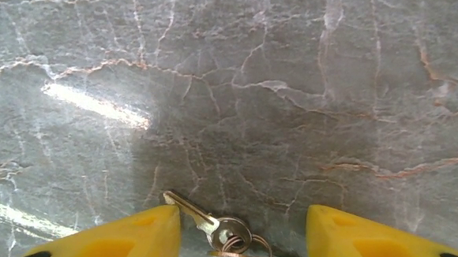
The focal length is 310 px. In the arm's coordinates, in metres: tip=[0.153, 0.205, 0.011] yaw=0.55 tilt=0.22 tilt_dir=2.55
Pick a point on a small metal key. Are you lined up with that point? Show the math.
Small metal key: pixel (190, 207)
Spot straight below the gripper: (243, 219)
Offset right in the picture ~ -0.016 m
Offset up in the picture ~ 0.004 m
Picture right, in the arm's axes = (cos(yaw), sin(yaw)) = (cos(0.55), sin(0.55)) = (0.853, 0.523)
Picture up, in the arm's axes = (-sin(yaw), cos(yaw)) = (-0.523, 0.853)
Move = offset right * picture right + offset up * picture up = -0.016 * (0.853, 0.523) + 0.004 * (-0.523, 0.853) = (-0.016, -0.005) m
Target = tip + move = (0.153, 0.205) + (-0.016, -0.005) = (0.137, 0.200) m
Length of the move = sqrt((-0.016)**2 + (-0.005)**2) = 0.017 m
Lined up (within 0.02 m)? 0.017 < 0.02, so yes
